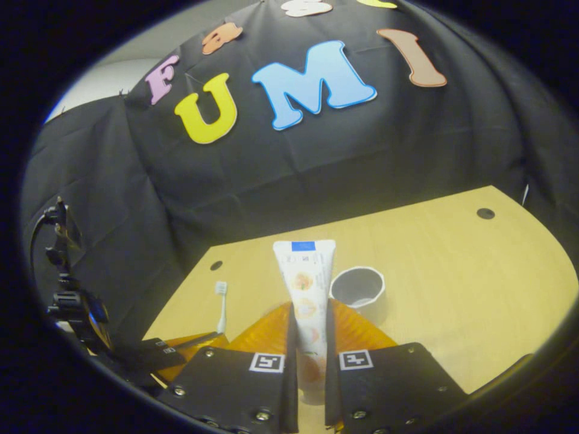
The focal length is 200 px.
<question>Farther one, point x=221, y=161 or point x=410, y=157?</question>
<answer>Farther: point x=221, y=161</answer>
<question>Say the depth of point x=400, y=110.</question>
<answer>Close to 43 centimetres.</answer>
<question>Of point x=155, y=172 and point x=192, y=131, which one is farther from the camera?</question>
<answer>Point x=155, y=172 is the more distant one.</answer>
<question>Is the camera more than 100 centimetres away from point x=260, y=97? Reply YES or NO.</question>
<answer>NO.</answer>
<question>How far away from the viewer does point x=161, y=176 sit?</question>
<answer>The depth is 92 centimetres.</answer>
<question>Determine the distance from point x=192, y=131 to point x=260, y=97.</question>
<answer>It's about 38 centimetres.</answer>
<question>If you measured straight from point x=155, y=172 to point x=221, y=161 with a ruler, what would you get?</question>
<answer>Close to 56 centimetres.</answer>
